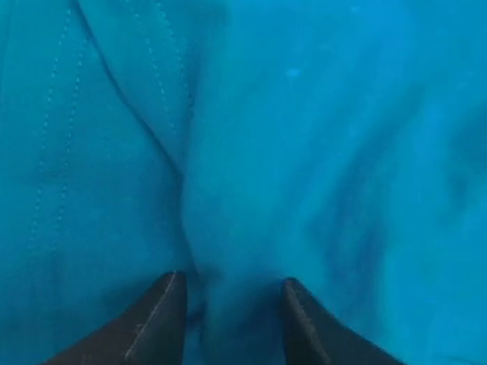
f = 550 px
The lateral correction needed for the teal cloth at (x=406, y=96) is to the right.
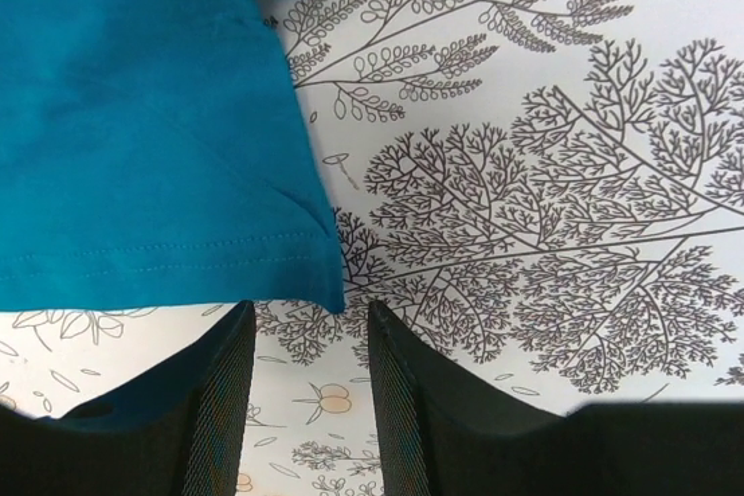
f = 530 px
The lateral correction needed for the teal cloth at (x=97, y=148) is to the left.
